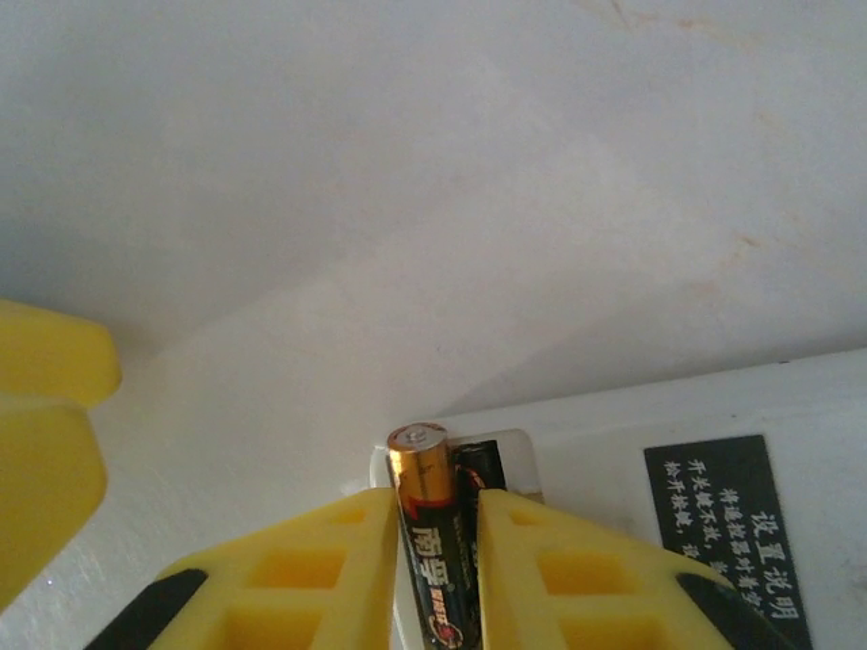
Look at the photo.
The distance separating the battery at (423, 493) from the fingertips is 0.7 cm.
